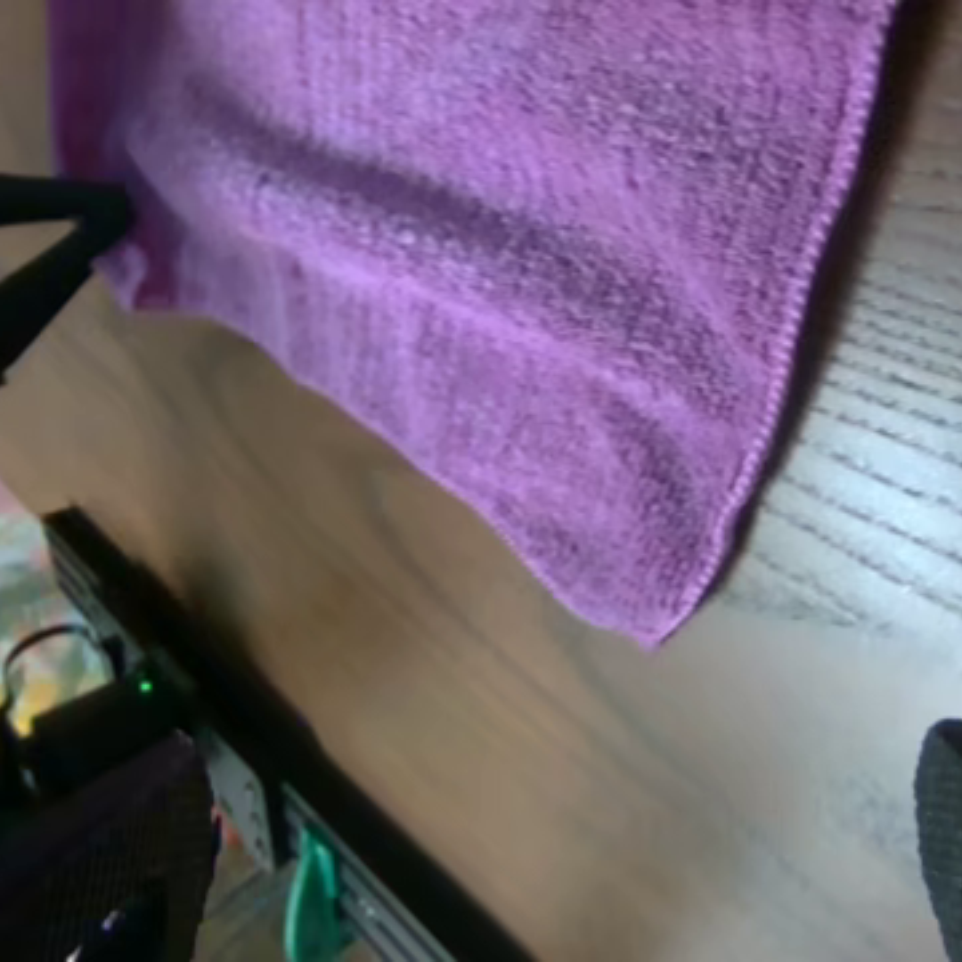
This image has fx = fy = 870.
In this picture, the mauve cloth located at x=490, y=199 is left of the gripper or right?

Left.

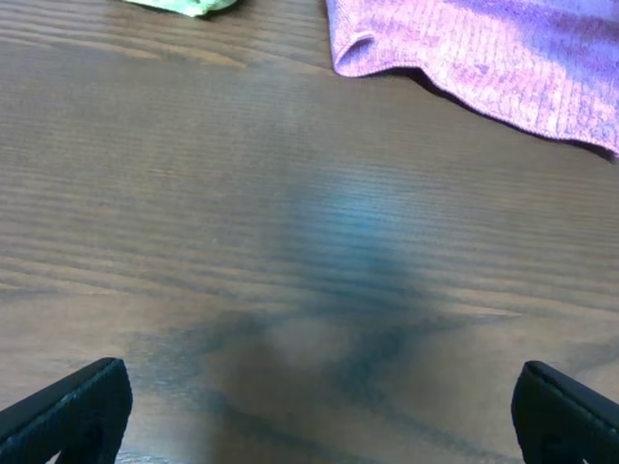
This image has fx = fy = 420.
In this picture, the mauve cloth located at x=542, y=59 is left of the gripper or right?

Right.

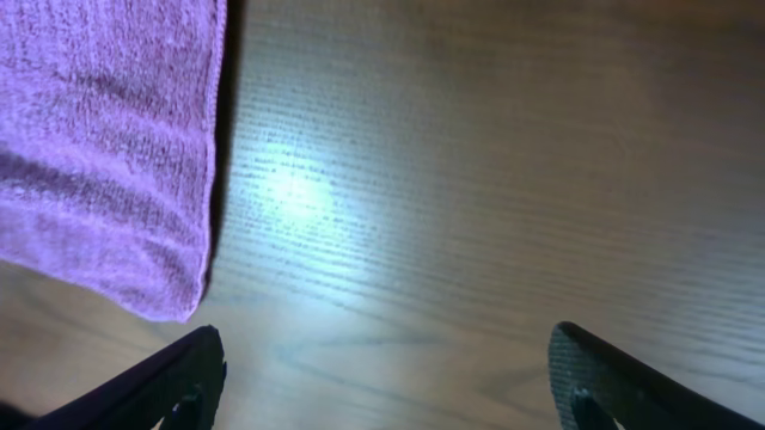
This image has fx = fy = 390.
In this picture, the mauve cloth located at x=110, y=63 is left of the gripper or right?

Left.

